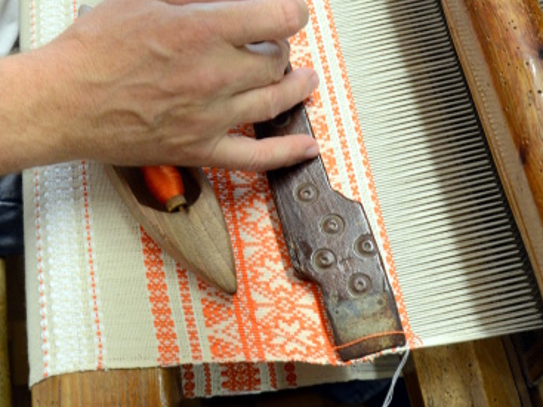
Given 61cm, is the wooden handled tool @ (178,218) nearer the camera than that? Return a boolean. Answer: False
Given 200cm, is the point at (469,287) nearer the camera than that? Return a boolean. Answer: True
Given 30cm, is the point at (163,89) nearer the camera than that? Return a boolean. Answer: False
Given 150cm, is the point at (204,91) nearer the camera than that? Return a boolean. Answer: True
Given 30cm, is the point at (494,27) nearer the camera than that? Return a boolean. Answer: False
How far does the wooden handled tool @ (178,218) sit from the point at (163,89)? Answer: 8.0cm.
